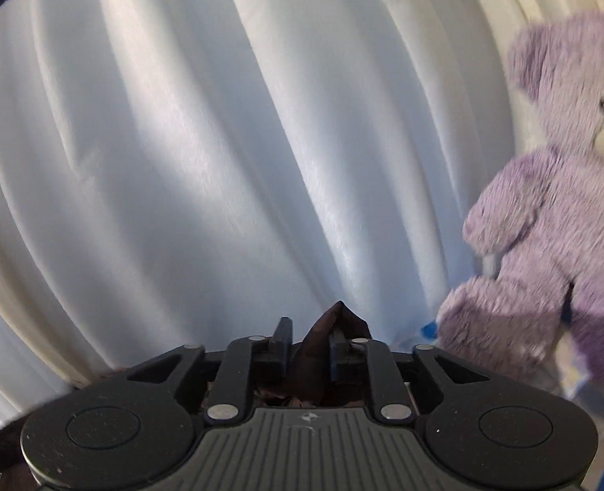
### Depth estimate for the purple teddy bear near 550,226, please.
19.4 cm from the camera.

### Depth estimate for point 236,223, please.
27.5 cm from the camera.

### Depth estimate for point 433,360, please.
7.5 cm from the camera.

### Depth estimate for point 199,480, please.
3.5 cm from the camera.

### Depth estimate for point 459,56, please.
21.9 cm from the camera.

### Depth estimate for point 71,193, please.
22.2 cm from the camera.

